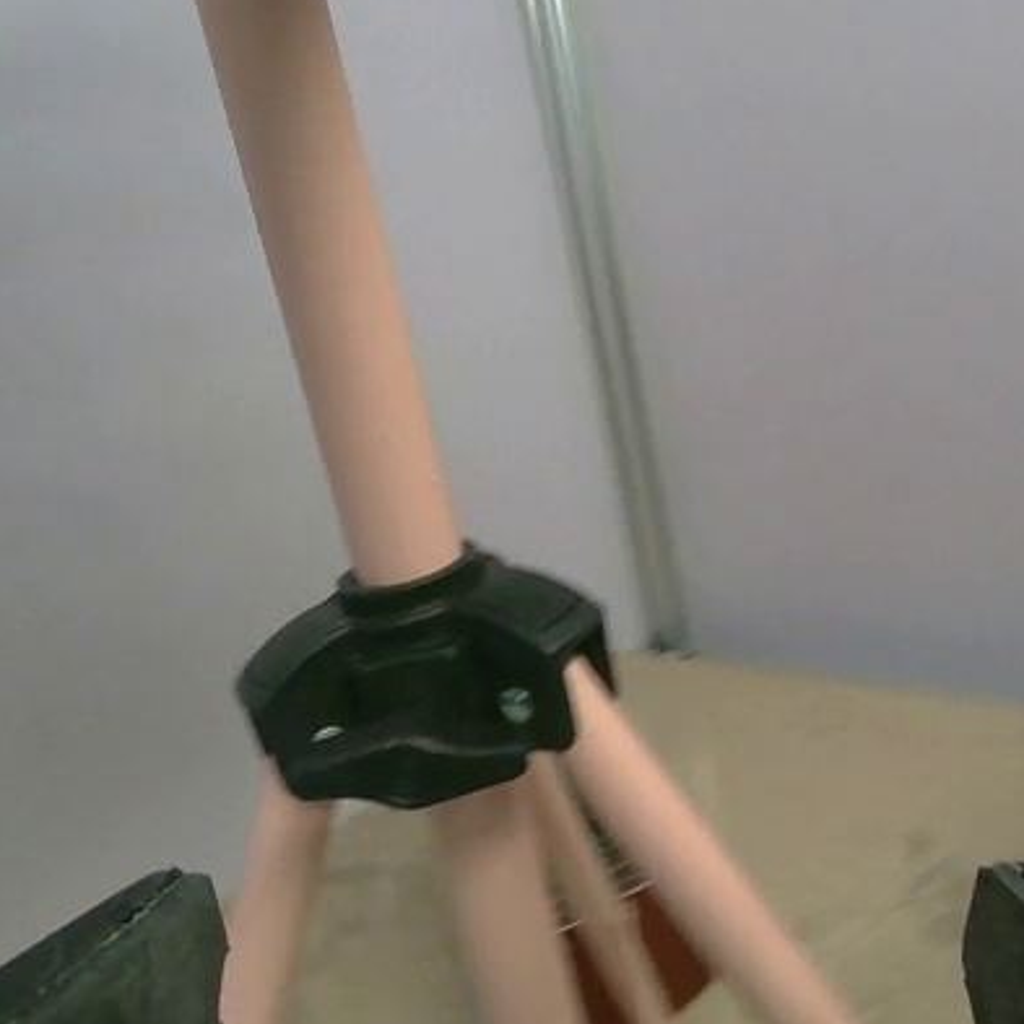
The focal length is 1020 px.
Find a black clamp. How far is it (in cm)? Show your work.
Location: (411, 695)
Endpoints: (253, 725), (603, 636)
Apparent size = sqrt((603 - 253)^2 + (725 - 636)^2) = 361 px
Real size: about 5.7 cm
Distance from the camera = focal length * real size / apparent size = 1020 * 5.7 / 361 = 16.1 cm
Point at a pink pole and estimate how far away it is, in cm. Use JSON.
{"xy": [261, 6], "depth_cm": 14.2}
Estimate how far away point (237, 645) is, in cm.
62.9
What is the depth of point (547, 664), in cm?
15.5
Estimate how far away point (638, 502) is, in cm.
88.2
